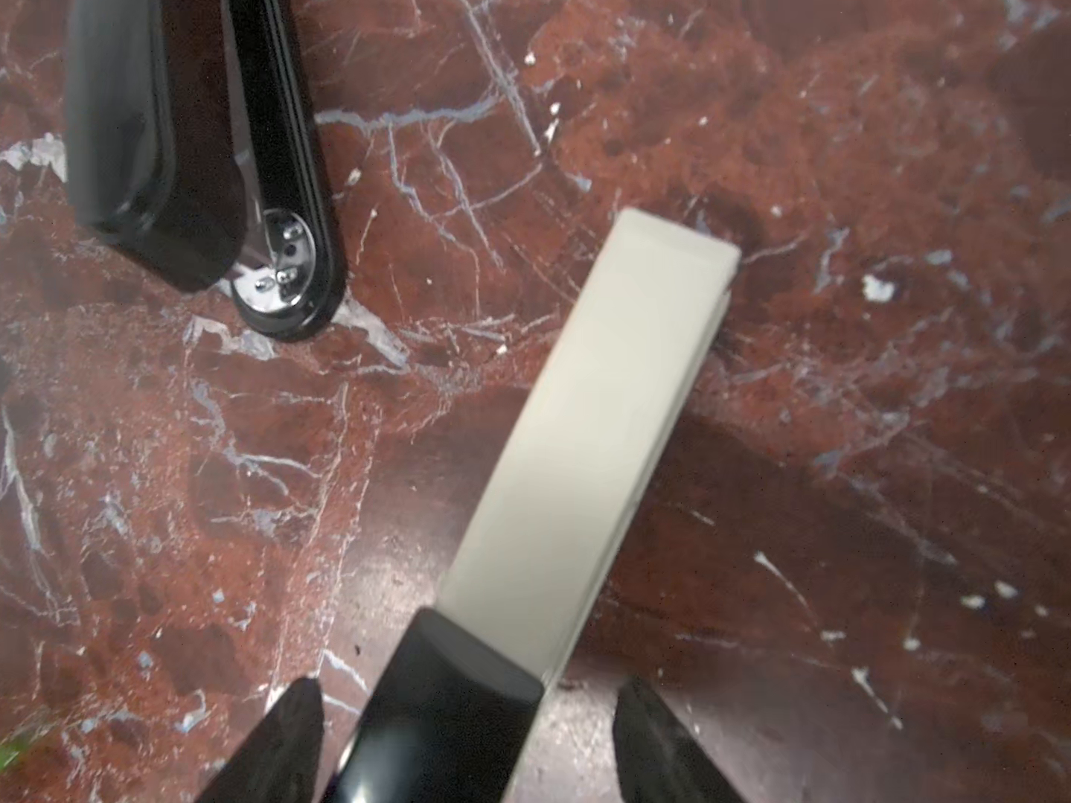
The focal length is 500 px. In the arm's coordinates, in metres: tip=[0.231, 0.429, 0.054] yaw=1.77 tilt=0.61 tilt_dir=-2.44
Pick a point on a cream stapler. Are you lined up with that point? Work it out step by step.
Cream stapler: at (601, 426)
Going straight down, the gripper lands at: (455, 701)
Offset right in the image ≈ 0.027 m
Offset up in the image ≈ 0.049 m
Image right, in the arm's axes = (cos(yaw), sin(yaw)) = (cos(1.77), sin(1.77)) = (-0.198, 0.980)
Image up, in the arm's axes = (-sin(yaw), cos(yaw)) = (-0.980, -0.198)
Move = offset right * image right + offset up * image up = 0.027 * (-0.198, 0.980) + 0.049 * (-0.980, -0.198) = (-0.053, 0.017) m
Target = tip + move = (0.231, 0.429) + (-0.053, 0.017) = (0.178, 0.446) m
Length of the move = sqrt((-0.053)^2 + 0.017^2) = 0.056 m
Lined up (within 0.02 m)? 0.056 >= 0.02, so no
